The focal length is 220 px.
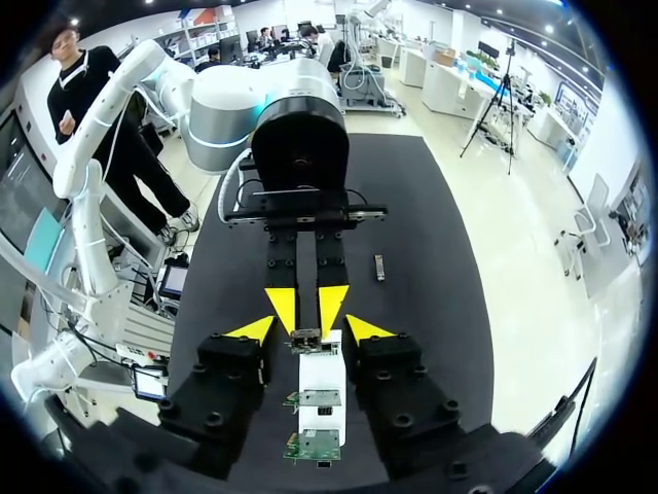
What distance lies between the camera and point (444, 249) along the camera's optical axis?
426 mm

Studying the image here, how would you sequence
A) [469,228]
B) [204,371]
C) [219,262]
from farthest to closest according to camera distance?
1. [469,228]
2. [219,262]
3. [204,371]

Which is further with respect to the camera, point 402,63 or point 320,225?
point 402,63

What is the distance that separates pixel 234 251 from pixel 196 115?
0.318m

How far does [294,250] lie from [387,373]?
10.8cm

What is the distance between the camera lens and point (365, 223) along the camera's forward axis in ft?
1.583

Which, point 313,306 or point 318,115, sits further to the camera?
point 313,306

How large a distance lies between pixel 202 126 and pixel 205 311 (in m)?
0.357

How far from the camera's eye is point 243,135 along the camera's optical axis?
0.269 meters

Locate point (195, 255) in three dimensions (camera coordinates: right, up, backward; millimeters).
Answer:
(-297, -39, -477)

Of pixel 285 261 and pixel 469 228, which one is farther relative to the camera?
pixel 469 228

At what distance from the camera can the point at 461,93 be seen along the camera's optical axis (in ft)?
6.735

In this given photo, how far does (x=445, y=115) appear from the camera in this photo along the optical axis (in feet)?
7.332

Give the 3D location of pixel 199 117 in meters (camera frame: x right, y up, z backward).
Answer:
(-0.155, 0.162, -0.226)

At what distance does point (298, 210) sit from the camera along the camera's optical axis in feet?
0.535

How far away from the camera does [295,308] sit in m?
0.138

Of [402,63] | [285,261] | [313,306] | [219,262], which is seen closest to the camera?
[285,261]

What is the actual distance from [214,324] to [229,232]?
0.743 feet

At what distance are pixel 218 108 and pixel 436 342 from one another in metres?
0.508

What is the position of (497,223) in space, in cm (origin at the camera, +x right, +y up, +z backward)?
(145.8, 12.8, -130.4)

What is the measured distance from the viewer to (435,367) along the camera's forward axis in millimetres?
302

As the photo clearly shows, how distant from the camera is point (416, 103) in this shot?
2419 millimetres

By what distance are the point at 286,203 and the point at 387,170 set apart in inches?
19.38
